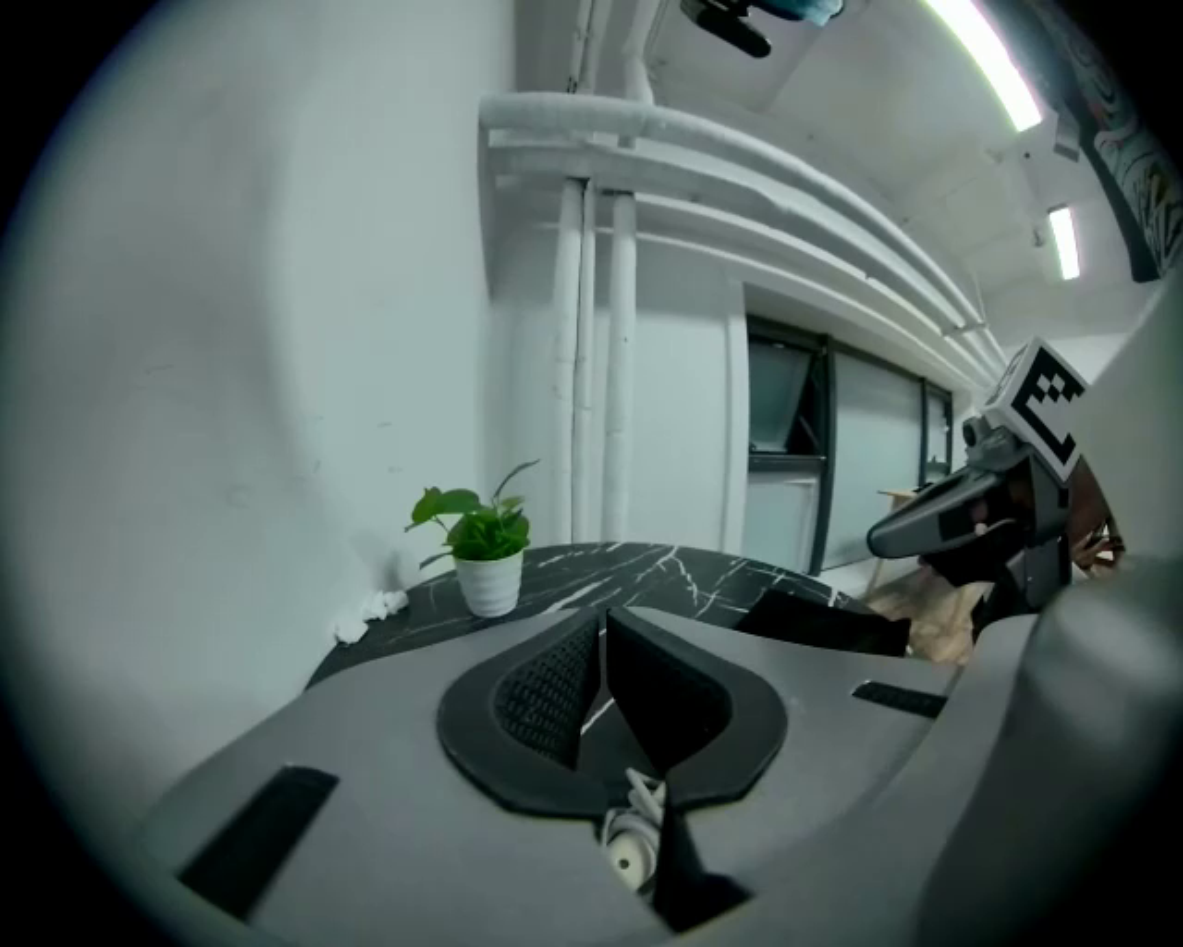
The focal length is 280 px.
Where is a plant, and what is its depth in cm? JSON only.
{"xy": [487, 533], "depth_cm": 36.7}
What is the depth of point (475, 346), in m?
0.856
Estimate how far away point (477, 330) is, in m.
0.865
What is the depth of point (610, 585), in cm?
49.0
